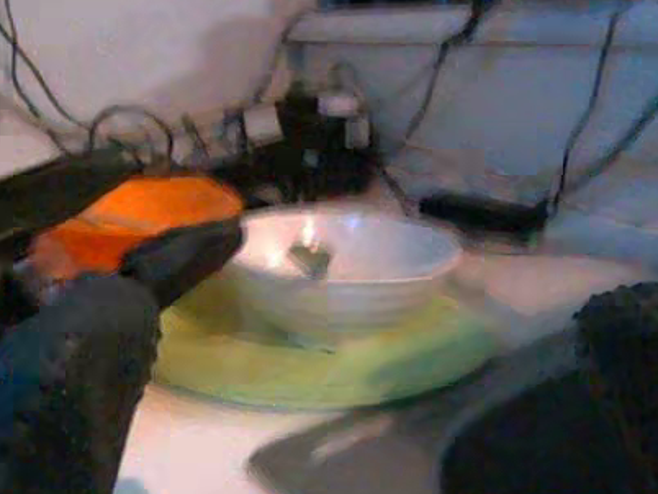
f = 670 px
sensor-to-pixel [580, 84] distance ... 63.4cm.
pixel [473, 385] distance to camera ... 40.7cm.
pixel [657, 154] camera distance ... 59.2cm.
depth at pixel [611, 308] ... 9.4cm.
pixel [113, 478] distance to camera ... 8.6cm.
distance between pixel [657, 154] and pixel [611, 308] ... 56.6cm.
